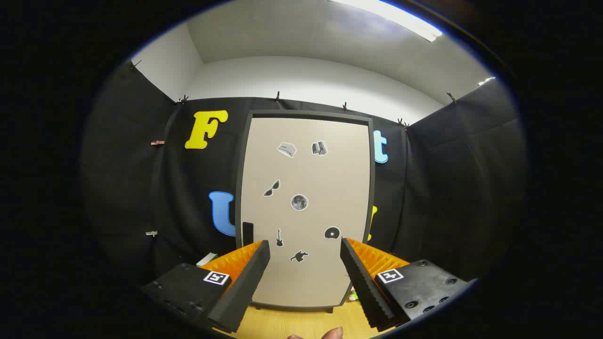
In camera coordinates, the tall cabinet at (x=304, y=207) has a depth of 39.2 centimeters.
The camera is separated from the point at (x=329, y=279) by 36.9 centimeters.
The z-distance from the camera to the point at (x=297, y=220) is 38.8 centimeters.
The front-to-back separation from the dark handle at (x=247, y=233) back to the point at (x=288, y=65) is 77.5 centimeters.
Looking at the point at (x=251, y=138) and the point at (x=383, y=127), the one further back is the point at (x=383, y=127).
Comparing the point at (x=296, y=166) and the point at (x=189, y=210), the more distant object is the point at (x=189, y=210).
